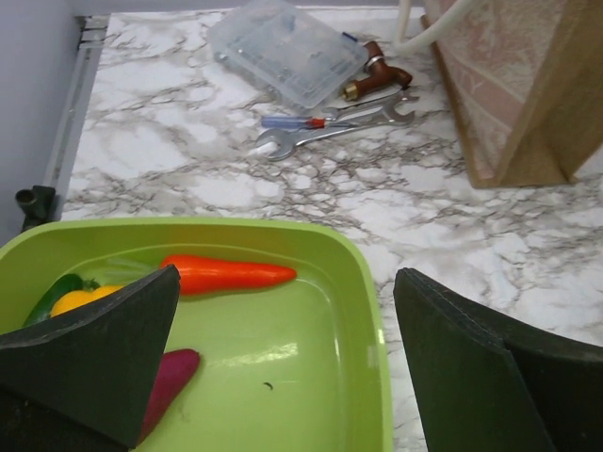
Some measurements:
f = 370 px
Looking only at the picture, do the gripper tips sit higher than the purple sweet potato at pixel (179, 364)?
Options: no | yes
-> yes
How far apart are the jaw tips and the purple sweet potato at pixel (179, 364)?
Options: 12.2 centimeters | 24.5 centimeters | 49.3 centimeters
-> 24.5 centimeters
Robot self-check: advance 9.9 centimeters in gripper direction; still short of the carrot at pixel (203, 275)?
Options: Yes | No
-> Yes
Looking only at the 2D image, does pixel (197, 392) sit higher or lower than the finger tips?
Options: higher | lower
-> lower
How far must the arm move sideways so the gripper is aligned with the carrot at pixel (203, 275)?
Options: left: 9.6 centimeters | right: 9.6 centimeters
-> left: 9.6 centimeters
